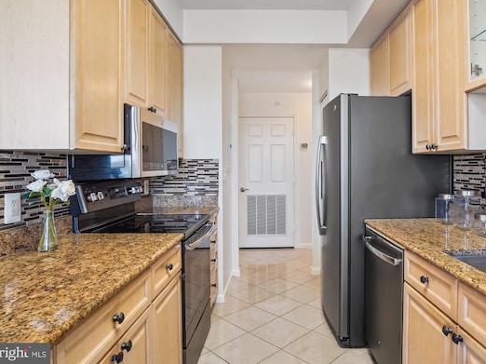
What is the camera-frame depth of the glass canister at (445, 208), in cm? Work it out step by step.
Edges: (445, 193), (443, 223)
Real size parallel to the image plane ≈ 19.4 cm
Size in the image = √((445 − 443)² + (223 − 193)²) = 30 px
Focal length ≈ 300 px
Distance = focal length × real size ÷ size in the image = 300 × 19.4 ÷ 30 = 194.0 cm
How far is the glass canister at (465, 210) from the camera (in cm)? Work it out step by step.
Edges: (467, 189), (467, 229)
Real size parallel to the image plane ≈ 24.6 cm
Size in the image = 229 − 189 = 40 px
Distance = focal length × real size ÷ size in the image = 300 × 24.6 ÷ 40 = 184.5 cm
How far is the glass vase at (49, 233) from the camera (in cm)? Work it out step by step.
Edges: (52, 210), (44, 252)
Real size parallel to the image plane ≈ 18.3 cm
Size in the image = √((52 − 44)² + (252 − 210)²) = 43 px
Distance = focal length × real size ÷ size in the image = 300 × 18.3 ÷ 43 = 127.7 cm
